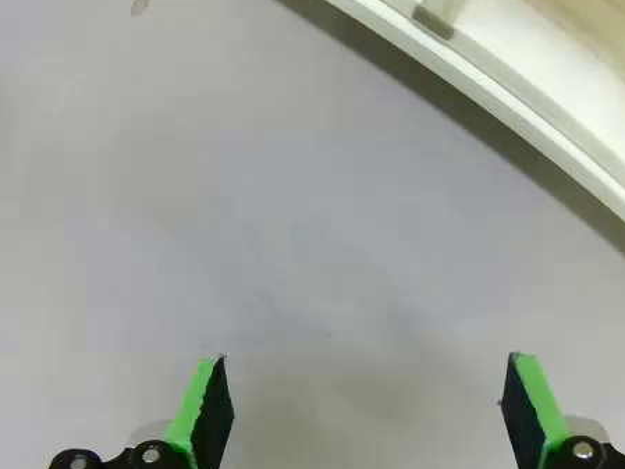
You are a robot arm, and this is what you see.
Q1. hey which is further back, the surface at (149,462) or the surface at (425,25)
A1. The surface at (425,25), it's more distant.

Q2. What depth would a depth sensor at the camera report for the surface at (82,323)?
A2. It's roughly 24.5 cm from the lens.

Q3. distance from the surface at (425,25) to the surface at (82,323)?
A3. I get 22.5 cm.

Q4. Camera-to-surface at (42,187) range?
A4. 25.4 cm or so.

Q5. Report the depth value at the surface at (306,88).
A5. It's about 26.8 cm away.

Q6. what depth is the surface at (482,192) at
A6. 26.3 cm or so.

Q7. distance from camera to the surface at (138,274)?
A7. Roughly 25.0 cm from the viewpoint.

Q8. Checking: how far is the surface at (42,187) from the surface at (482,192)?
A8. 24.3 cm

